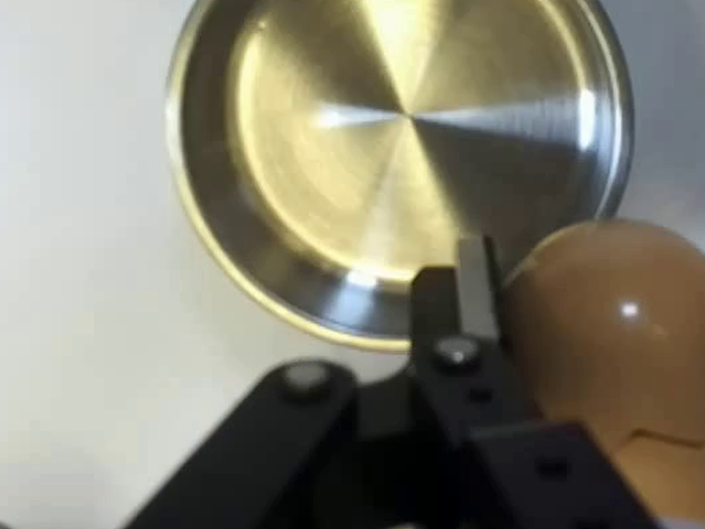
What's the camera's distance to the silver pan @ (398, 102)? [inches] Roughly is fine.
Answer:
9 inches
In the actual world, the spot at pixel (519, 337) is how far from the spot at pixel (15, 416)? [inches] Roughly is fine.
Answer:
7 inches
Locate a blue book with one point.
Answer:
not in view
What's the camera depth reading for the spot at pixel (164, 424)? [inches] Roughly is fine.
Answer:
11 inches
